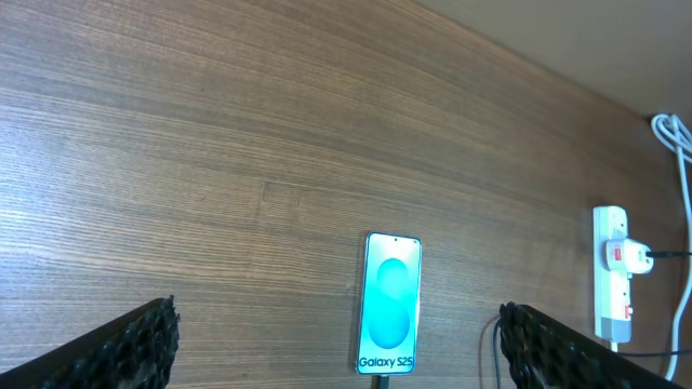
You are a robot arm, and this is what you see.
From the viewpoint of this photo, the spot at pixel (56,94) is 11.2 in away.
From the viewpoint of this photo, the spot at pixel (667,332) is 24.0 in away.
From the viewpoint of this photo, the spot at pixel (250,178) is 13.4 in away.
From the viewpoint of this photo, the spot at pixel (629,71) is 22.3 in away.
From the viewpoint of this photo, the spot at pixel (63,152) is 11.0 in away.
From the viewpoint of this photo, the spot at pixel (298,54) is 15.1 in away.
